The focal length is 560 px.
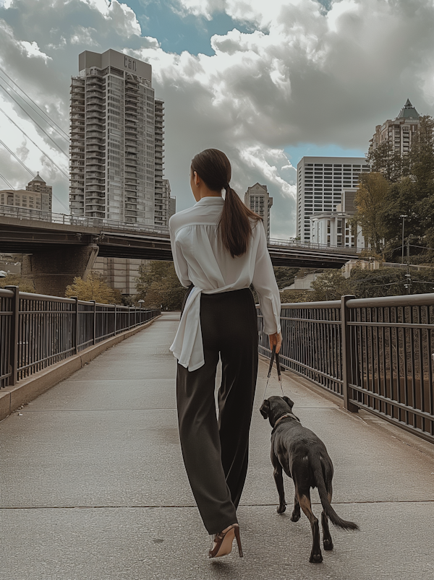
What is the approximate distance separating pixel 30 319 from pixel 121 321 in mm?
14050

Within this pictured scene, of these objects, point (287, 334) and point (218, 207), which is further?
point (287, 334)

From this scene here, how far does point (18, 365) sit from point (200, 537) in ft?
15.6

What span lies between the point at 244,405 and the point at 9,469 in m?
2.24

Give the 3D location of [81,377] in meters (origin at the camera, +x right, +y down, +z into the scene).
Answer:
(-2.31, 1.49, 9.45)

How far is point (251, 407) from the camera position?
2.89 metres

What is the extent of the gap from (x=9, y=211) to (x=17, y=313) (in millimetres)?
54038

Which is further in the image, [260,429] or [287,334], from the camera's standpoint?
[287,334]

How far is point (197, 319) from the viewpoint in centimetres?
271

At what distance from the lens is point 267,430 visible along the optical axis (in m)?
5.47

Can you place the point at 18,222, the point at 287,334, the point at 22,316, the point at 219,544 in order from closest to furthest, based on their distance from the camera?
the point at 219,544
the point at 22,316
the point at 287,334
the point at 18,222

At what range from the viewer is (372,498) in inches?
139

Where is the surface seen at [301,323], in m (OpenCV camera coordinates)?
(1.36, 0.54, 8.95)

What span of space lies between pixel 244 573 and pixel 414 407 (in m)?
2.70

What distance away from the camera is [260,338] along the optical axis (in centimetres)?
1335

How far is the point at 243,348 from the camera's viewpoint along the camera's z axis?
277 centimetres

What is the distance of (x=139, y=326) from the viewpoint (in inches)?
1193

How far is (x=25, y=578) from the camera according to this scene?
2.45 meters

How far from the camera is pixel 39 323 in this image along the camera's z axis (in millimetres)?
7996

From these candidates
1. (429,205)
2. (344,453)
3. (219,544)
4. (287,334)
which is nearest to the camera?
(219,544)

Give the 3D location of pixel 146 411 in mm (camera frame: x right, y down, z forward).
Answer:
(-827, 1426, 6520)

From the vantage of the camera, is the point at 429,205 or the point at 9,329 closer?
the point at 9,329

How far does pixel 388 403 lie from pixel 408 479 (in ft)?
4.63
